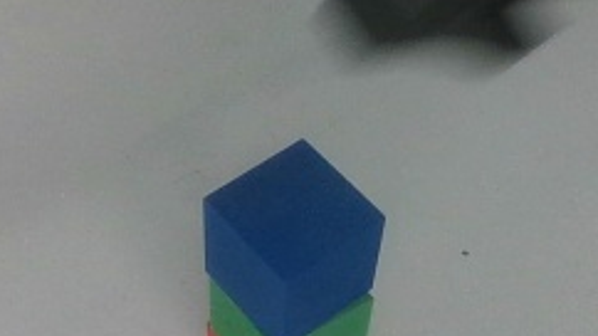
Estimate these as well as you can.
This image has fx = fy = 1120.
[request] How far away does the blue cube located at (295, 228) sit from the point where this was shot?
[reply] 42.3 cm
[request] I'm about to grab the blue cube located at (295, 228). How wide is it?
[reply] 6.9 cm
